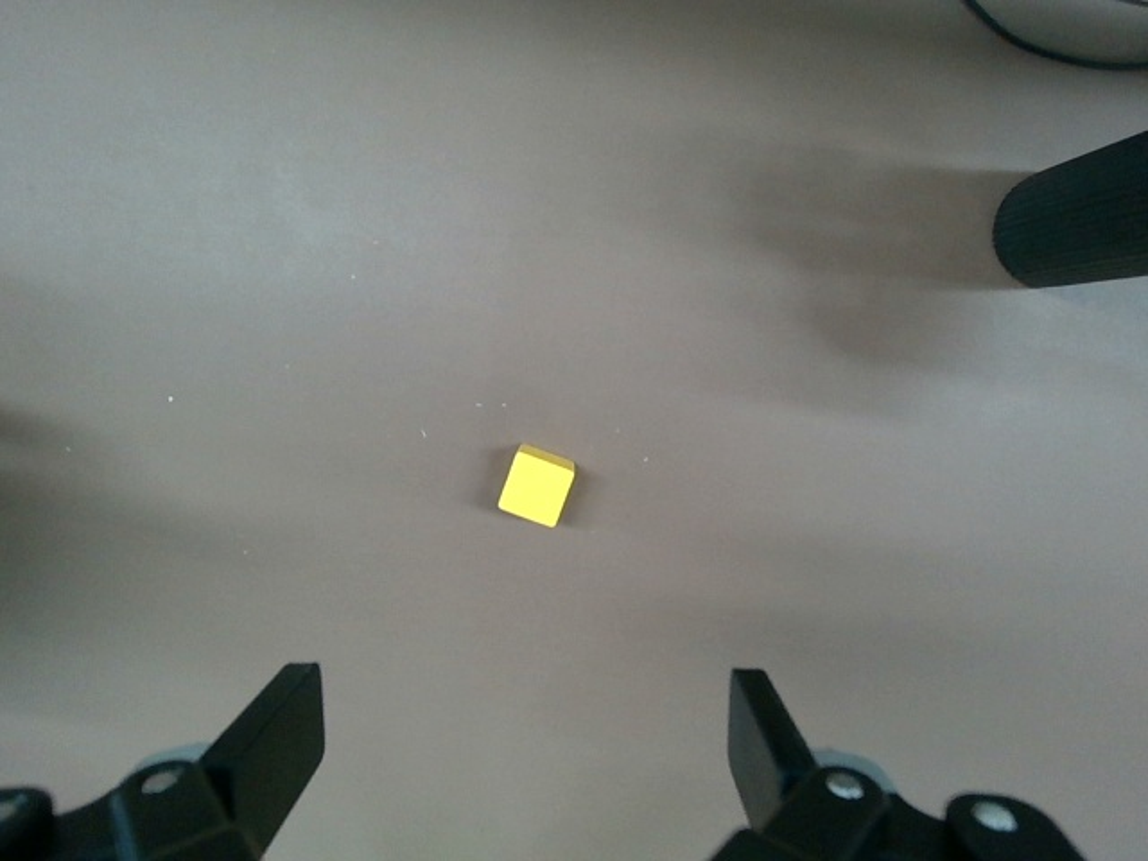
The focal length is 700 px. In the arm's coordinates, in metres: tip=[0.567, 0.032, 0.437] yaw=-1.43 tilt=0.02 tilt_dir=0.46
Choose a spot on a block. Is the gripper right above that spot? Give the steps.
Block: at (539, 485)
Going straight down, the gripper lands at: (564, 451)
Gap right in the picture ≈ -0.020 m
Gap up in the picture ≈ -0.021 m
Picture right, in the arm's axes = (cos(yaw), sin(yaw)) = (cos(-1.43), sin(-1.43)) = (0.140, -0.990)
Picture up, in the arm's axes = (-sin(yaw), cos(yaw)) = (0.990, 0.140)
Move = gap right × picture right + gap up × picture up = -0.020 × (0.140, -0.990) + (-0.021) × (0.990, 0.140) = (-0.024, 0.017) m
Goal = tip + move = (0.567, 0.032) + (-0.024, 0.017) = (0.543, 0.049) m
Distance to move = √((-0.024)² + 0.017²) = 0.029 m
Lined up (within 0.02 m)? 0.029 ≥ 0.02, so no
